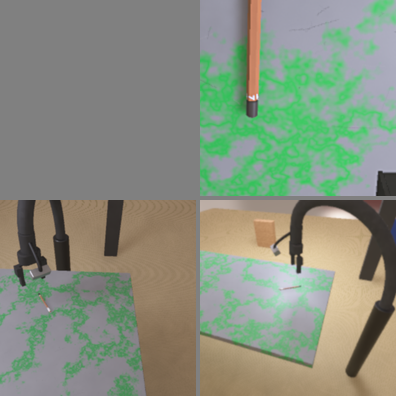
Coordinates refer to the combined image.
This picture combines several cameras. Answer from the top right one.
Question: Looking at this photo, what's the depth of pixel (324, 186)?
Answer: 273 millimetres.

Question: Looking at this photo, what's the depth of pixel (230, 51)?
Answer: 222 millimetres.

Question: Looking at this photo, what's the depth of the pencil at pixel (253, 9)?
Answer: 204 millimetres.

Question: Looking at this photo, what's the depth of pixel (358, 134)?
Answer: 254 millimetres.

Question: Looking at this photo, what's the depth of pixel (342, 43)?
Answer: 222 millimetres.

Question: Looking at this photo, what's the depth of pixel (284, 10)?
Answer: 212 millimetres.

